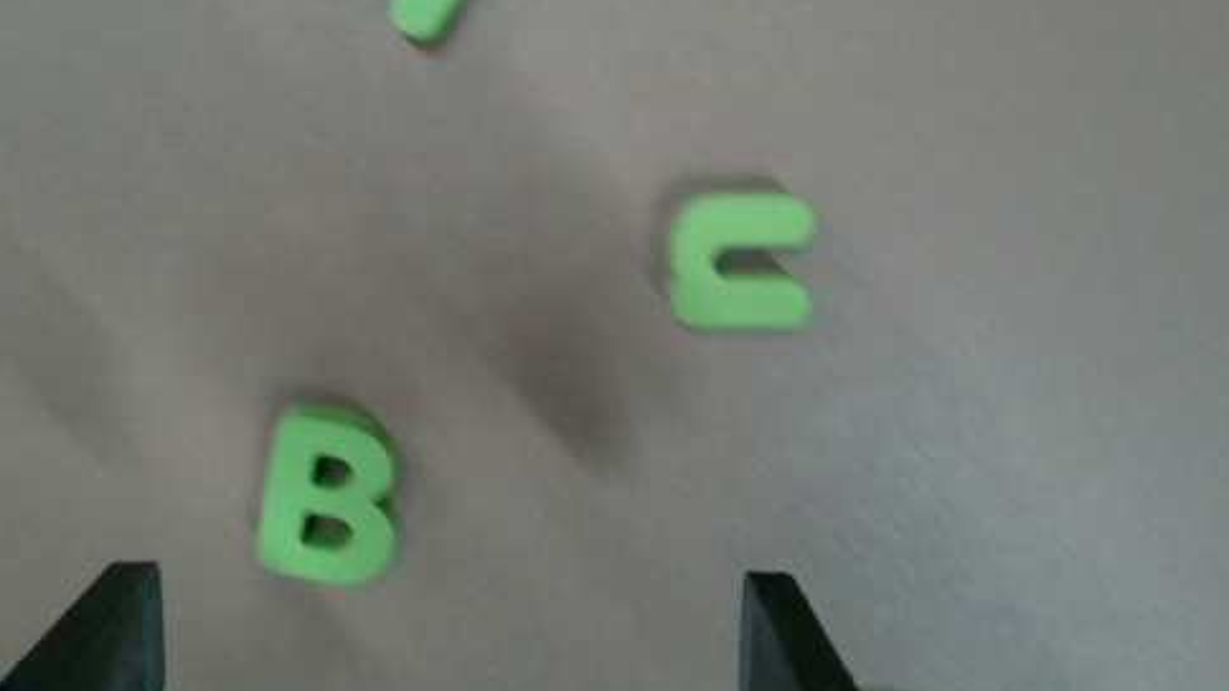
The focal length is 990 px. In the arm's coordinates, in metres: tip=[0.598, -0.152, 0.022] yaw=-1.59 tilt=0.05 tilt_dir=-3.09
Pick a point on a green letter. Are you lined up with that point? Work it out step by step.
Green letter: pixel (323, 511)
Where the gripper would land: (462, 540)
Error right in the image ~ -0.025 m
Error up in the image ~ 0.011 m
Image right, in the arm's axes = (cos(yaw), sin(yaw)) = (cos(-1.59), sin(-1.59)) = (-0.019, -1.000)
Image up, in the arm's axes = (-sin(yaw), cos(yaw)) = (1.000, -0.019)
Move = error right * image right + error up * image up = -0.025 * (-0.019, -1.000) + 0.011 * (1.000, -0.019) = (0.011, 0.025) m
New position = tip + move = (0.598, -0.152) + (0.011, 0.025) = (0.609, -0.127) m
Length of the move = sqrt(0.011**2 + 0.025**2) = 0.027 m
Lined up (within 0.02 m)? 0.027 >= 0.02, so no
